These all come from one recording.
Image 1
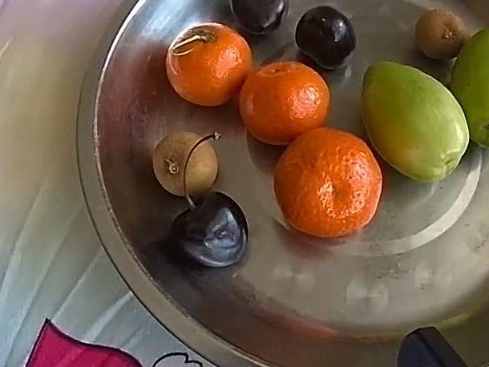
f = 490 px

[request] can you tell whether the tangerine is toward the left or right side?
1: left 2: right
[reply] 2: right
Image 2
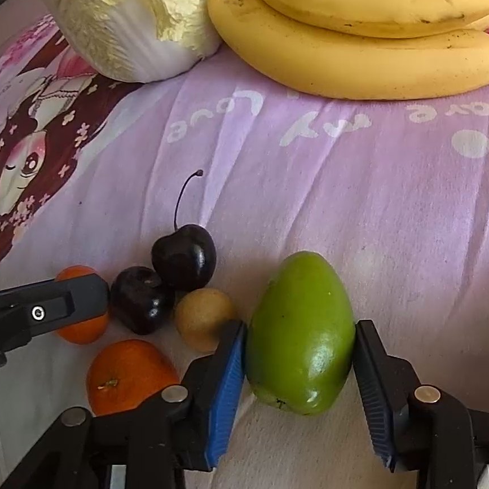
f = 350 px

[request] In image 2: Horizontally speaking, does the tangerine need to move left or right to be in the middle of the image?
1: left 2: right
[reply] 2: right
